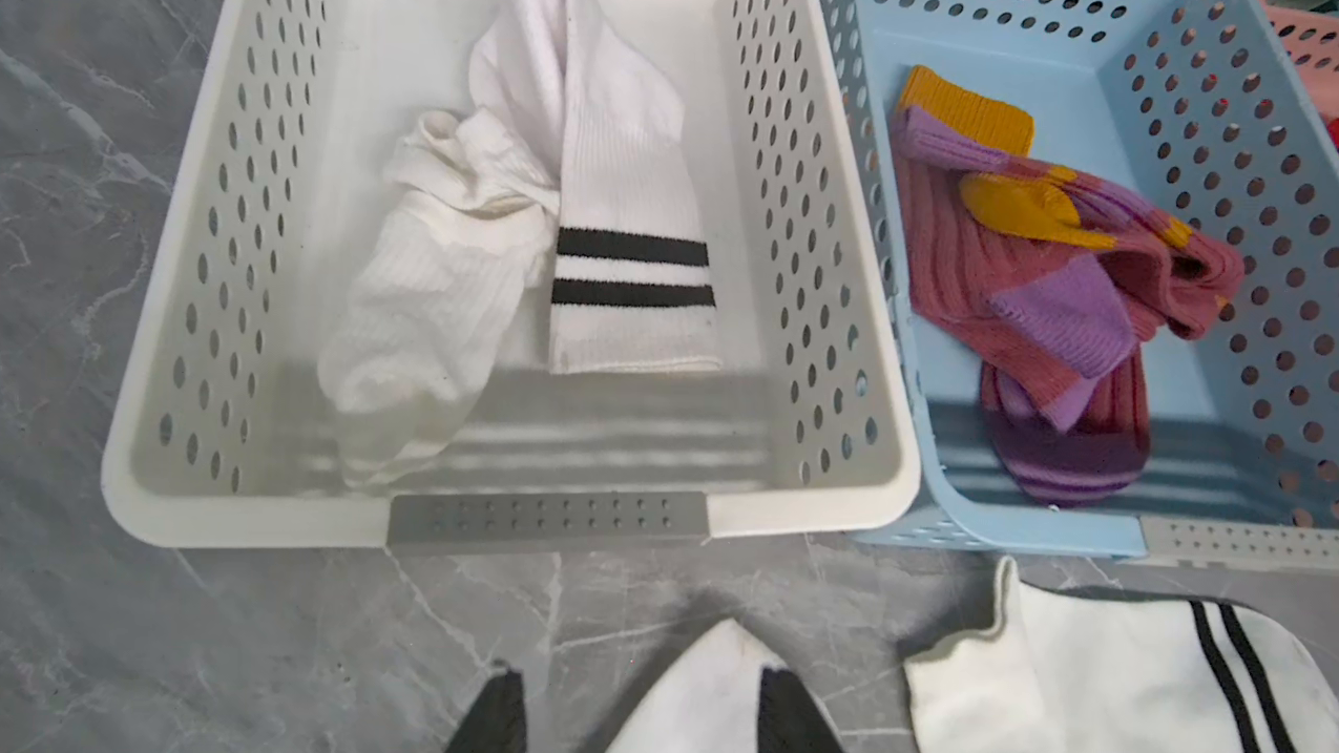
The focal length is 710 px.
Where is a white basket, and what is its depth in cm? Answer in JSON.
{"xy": [775, 445], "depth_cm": 27.8}
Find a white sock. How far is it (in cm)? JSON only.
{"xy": [1097, 734], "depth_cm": 26.0}
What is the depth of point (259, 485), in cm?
23.8
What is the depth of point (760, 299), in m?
0.304
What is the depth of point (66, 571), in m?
0.223
